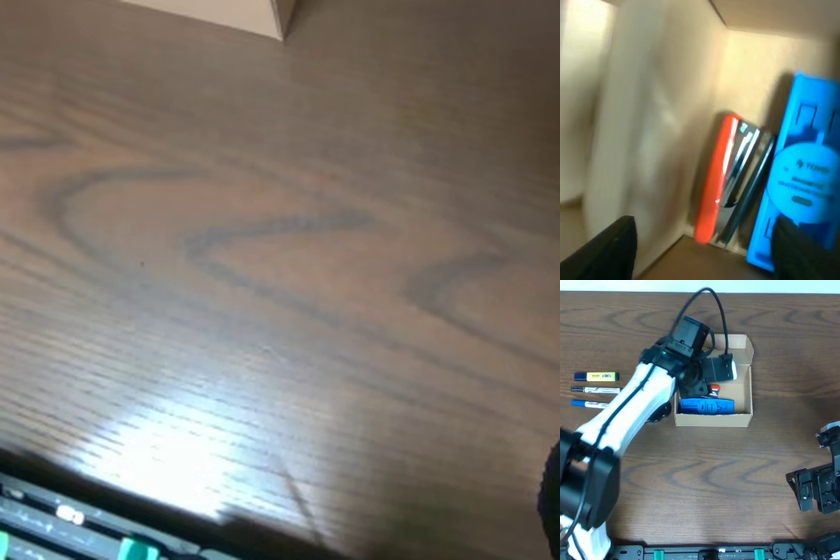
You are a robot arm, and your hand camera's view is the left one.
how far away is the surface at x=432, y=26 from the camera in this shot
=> Approximately 362 millimeters
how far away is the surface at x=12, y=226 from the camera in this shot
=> Approximately 382 millimeters
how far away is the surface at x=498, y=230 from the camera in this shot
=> Approximately 356 millimeters
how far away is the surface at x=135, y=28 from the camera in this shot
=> Approximately 379 millimeters
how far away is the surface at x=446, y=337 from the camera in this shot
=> Approximately 357 millimeters
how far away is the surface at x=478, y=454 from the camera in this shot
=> Approximately 354 millimeters
